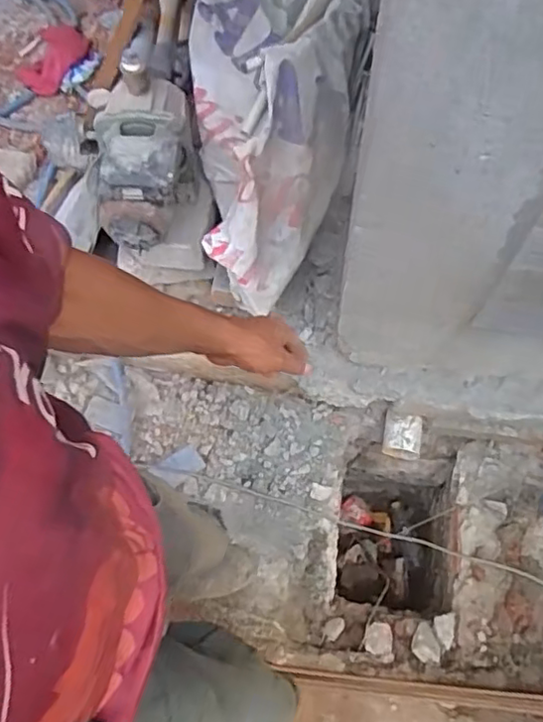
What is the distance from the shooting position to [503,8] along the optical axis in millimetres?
532

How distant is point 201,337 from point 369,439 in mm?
954

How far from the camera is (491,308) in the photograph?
97.9 centimetres

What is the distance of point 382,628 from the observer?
4.280ft

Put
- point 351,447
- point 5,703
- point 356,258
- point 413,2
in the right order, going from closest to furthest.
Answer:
point 5,703, point 413,2, point 356,258, point 351,447

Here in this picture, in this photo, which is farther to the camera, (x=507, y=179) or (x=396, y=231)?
(x=396, y=231)

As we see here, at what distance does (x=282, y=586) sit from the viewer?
128.8 cm

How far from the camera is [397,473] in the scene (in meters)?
1.581

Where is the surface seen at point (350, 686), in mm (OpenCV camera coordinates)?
(163, 649, 1210)

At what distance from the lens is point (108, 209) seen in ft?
3.638

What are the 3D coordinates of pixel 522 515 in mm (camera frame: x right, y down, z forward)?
(583, 356, 1371)

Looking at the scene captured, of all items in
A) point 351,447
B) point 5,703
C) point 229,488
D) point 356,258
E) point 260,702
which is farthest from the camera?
point 351,447

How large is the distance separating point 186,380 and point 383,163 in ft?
2.637

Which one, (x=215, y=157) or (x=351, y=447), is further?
(x=351, y=447)

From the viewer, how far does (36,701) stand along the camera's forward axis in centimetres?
31.6

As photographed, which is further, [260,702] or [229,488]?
[229,488]

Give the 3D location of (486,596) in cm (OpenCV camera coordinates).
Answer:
(47.7, 51.7, 131.0)

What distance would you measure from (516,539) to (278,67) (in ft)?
3.619

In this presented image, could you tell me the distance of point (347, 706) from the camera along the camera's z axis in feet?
3.922

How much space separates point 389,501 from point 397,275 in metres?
0.969

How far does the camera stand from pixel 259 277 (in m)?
1.166

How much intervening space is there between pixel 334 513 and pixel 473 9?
1074 mm

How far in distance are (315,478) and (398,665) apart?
42.4 centimetres
